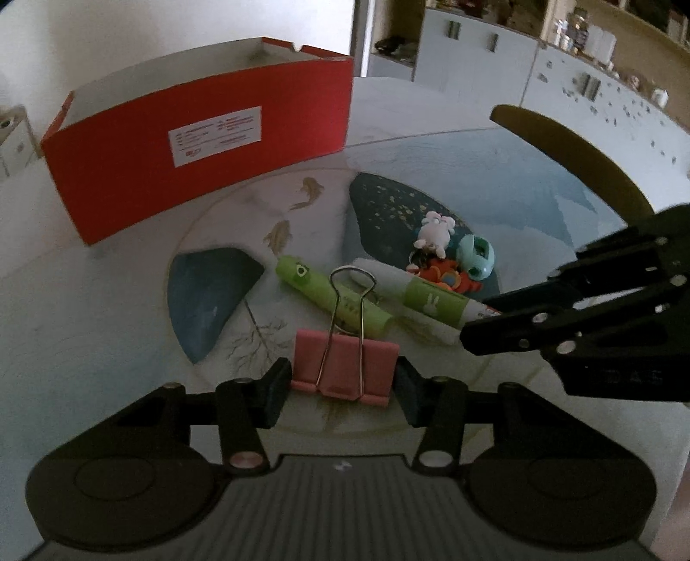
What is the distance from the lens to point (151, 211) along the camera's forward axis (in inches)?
9.20

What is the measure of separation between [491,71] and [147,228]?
2210 mm

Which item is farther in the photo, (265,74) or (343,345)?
(265,74)

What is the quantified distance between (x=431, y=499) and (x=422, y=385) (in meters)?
0.067

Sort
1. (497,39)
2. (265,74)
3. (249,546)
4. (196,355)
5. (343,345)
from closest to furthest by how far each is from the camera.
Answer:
(249,546), (343,345), (196,355), (265,74), (497,39)

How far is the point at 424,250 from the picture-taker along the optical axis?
0.217m

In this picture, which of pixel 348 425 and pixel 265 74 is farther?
pixel 265 74

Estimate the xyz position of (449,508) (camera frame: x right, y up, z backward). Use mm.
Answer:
(18, -37, -42)

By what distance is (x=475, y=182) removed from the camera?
31.2 cm

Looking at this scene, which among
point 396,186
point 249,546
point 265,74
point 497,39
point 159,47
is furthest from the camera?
point 497,39

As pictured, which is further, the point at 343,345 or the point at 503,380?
the point at 503,380

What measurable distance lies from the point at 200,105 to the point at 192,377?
0.187 m

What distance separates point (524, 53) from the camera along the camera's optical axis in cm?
131.2

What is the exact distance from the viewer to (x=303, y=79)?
22.7 cm

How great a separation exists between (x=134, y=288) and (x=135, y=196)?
7.9 cm

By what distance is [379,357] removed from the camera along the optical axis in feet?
0.451

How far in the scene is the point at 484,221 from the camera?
0.268m

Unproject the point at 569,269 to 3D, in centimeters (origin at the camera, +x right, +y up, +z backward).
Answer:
(11.0, 0.8, -12.8)

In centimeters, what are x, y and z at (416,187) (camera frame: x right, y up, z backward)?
(7.1, 9.3, -29.0)

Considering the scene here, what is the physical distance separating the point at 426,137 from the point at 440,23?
2.199 meters

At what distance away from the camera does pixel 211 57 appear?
1.042 ft

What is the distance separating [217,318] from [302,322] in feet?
0.170

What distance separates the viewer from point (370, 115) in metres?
0.400
